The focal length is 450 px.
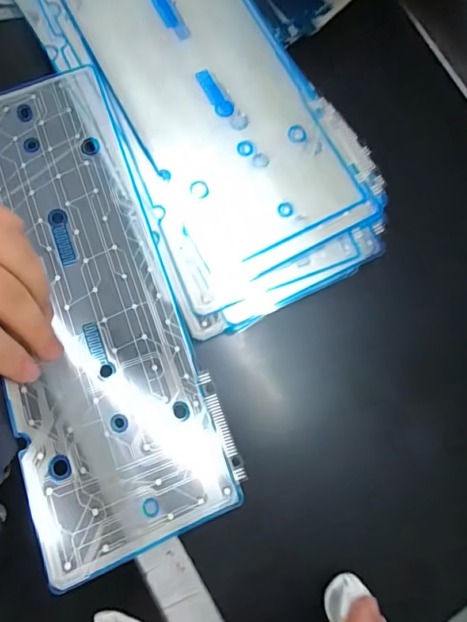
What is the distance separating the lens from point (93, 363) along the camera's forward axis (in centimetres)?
25.1

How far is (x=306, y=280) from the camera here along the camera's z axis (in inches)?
10.99

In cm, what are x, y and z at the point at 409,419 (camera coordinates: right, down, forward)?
(15.0, 9.5, 44.4)

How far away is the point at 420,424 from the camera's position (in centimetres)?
43.6

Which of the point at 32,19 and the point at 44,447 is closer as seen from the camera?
the point at 44,447

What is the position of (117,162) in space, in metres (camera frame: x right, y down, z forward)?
(-0.074, -0.093, 0.270)

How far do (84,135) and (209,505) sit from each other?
0.230 metres

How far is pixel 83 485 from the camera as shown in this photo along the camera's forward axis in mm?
222

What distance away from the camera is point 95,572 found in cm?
21.1

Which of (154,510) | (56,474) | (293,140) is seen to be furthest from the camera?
(293,140)

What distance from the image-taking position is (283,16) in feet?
1.026

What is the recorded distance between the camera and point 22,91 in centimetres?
26.7

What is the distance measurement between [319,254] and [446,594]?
0.206 metres

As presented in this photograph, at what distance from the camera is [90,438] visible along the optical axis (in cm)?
23.5

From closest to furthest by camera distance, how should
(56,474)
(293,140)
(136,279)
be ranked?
(56,474), (136,279), (293,140)

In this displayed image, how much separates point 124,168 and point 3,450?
0.927ft

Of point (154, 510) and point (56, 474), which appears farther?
point (154, 510)

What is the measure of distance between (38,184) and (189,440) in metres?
0.179

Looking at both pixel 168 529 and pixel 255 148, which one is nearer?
pixel 168 529

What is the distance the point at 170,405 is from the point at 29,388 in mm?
79

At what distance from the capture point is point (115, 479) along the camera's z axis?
0.767 ft

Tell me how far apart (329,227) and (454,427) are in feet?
0.766

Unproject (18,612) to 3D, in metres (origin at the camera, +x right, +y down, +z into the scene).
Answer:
(-0.197, 0.271, 0.394)
